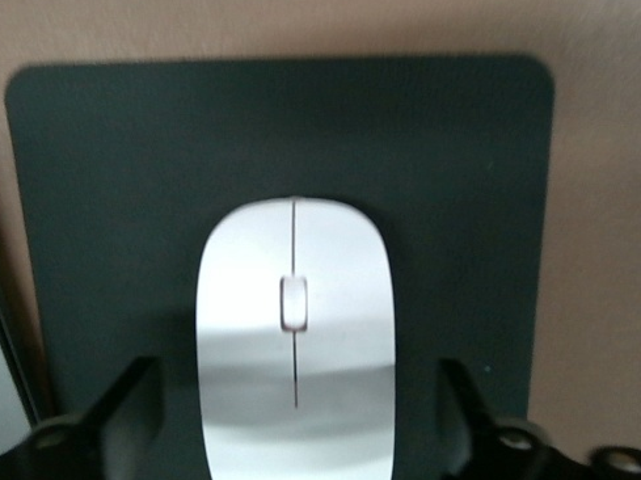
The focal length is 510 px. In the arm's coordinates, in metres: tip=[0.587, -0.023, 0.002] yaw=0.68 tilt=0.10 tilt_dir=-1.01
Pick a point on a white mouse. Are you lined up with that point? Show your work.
White mouse: pixel (295, 344)
Spot straight below the gripper: (298, 390)
Gap right in the picture ≈ 0.000 m
Gap up in the picture ≈ 0.021 m
Picture right, in the arm's axes = (cos(yaw), sin(yaw)) = (cos(0.68), sin(0.68)) = (0.778, 0.629)
Picture up, in the arm's axes = (-sin(yaw), cos(yaw)) = (-0.629, 0.778)
Move = gap right · picture right + gap up · picture up = 0.000 · (0.778, 0.629) + 0.021 · (-0.629, 0.778) = (-0.013, 0.016) m
Goal = tip + move = (0.587, -0.023) + (-0.013, 0.016) = (0.574, -0.007) m
Distance to move = √((-0.013)² + 0.016²) = 0.021 m
Lined up (within 0.02 m)? 0.021 ≥ 0.02, so no
